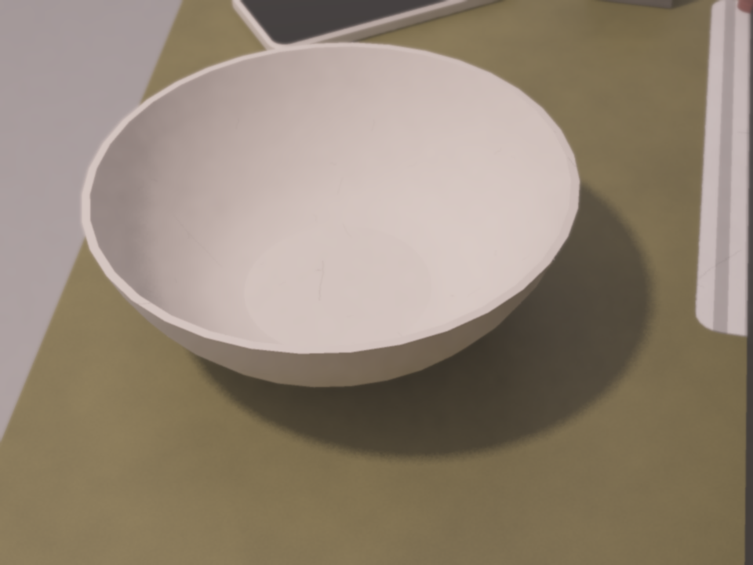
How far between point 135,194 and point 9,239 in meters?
1.32

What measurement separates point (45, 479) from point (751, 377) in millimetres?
245

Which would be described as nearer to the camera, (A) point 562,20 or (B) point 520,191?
(B) point 520,191

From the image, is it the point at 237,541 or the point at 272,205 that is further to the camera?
the point at 272,205

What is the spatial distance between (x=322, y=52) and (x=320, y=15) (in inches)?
4.85

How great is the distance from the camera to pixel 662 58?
22.87 inches

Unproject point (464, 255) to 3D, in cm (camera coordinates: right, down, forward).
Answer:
(3.5, -1.1, 46.6)

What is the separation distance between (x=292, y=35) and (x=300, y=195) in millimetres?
129

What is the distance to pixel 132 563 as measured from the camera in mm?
376

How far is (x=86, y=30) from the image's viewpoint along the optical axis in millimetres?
2116

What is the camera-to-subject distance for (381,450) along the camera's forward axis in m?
0.41

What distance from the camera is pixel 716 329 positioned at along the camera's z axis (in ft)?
1.46

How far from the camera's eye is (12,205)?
1.75m

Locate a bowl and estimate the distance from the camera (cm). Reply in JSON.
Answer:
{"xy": [331, 209], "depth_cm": 49.3}

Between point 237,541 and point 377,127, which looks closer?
point 237,541

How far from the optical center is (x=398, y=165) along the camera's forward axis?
493 millimetres

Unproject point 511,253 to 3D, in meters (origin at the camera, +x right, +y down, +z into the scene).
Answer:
(0.051, -0.011, 0.445)

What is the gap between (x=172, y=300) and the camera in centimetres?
43.5
